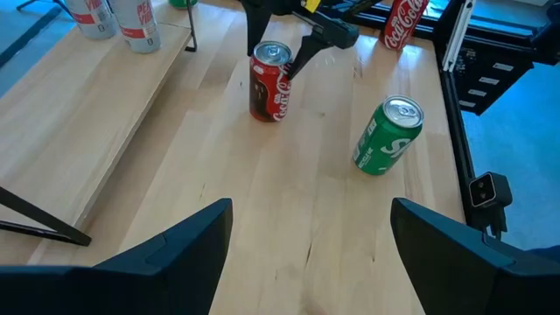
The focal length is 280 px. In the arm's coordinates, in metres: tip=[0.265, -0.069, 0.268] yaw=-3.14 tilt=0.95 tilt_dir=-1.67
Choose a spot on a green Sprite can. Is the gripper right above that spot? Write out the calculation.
Green Sprite can: pixel (394, 128)
Going straight down, the gripper lands at: (260, 306)
Error right in the image ≈ 0.152 m
Error up in the image ≈ 0.189 m
Image right, in the arm's axes = (cos(yaw), sin(yaw)) = (cos(-3.14), sin(-3.14)) = (-1.000, -0.002)
Image up, in the arm's axes = (-sin(yaw), cos(yaw)) = (0.002, -1.000)
Move = error right · image right + error up · image up = 0.152 · (-1.000, -0.002) + 0.189 · (0.002, -1.000) = (-0.152, -0.189) m
Goal = tip + move = (0.265, -0.069) + (-0.152, -0.189) = (0.113, -0.258) m
Distance to move = √((-0.152)² + (-0.189)²) = 0.243 m
Lined up (within 0.02 m)? 0.243 ≥ 0.02, so no
